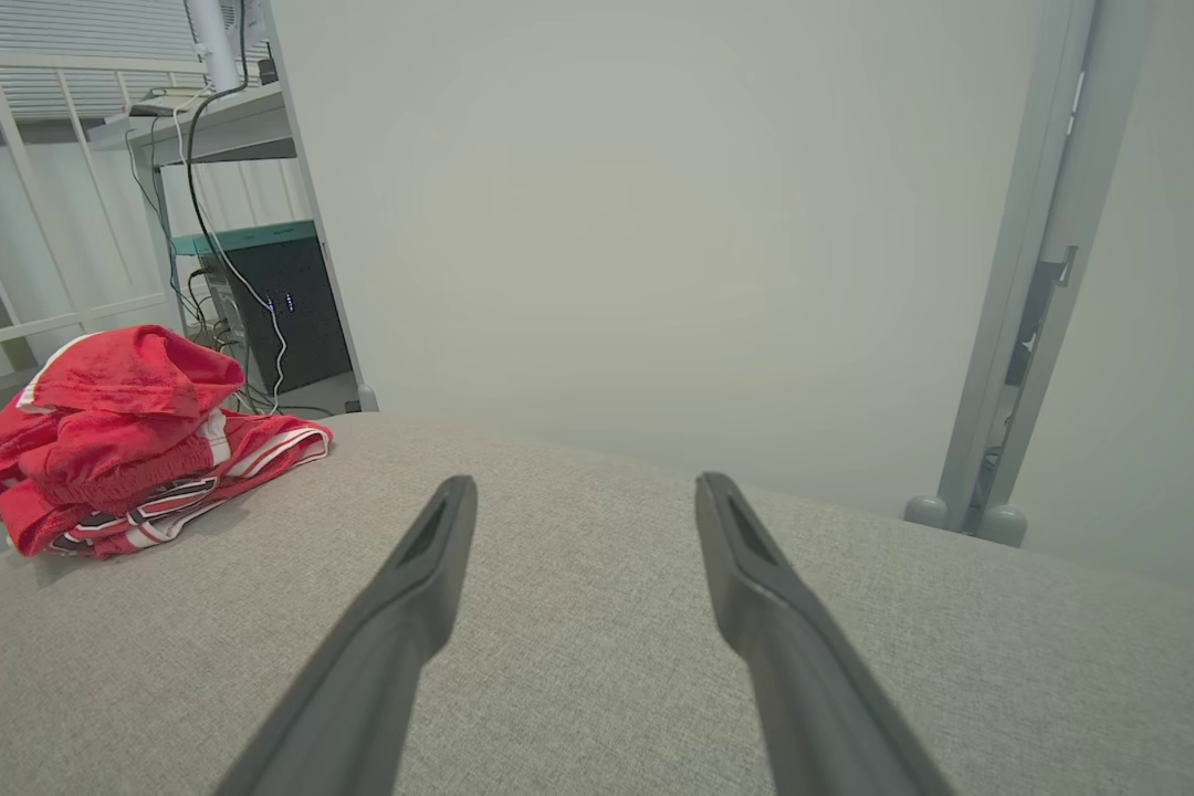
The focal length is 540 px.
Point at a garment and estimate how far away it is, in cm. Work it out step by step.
Position in the image: (136, 438)
Edge pixels: (81, 337), (183, 524)
Size in the image = √((183 − 81)² + (524 − 337)²) = 213 px
True size ≈ 14.8 cm
Distance from the camera = focal length × true size / size in the image = 540 × 14.8 / 213 = 37.5 cm
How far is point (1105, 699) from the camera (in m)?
0.215
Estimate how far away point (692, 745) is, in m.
0.208
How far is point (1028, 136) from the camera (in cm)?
44.0
